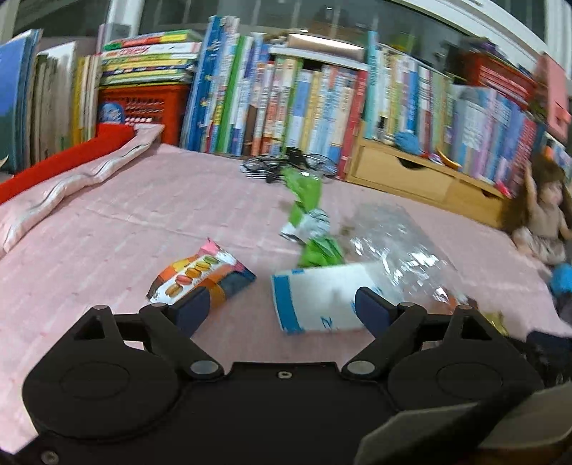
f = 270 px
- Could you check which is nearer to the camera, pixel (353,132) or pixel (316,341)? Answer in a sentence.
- The closer one is pixel (316,341).
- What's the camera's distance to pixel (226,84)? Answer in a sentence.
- I'd estimate 47.9 cm.
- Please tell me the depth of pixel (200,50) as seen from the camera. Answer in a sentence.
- Its depth is about 42.7 cm.
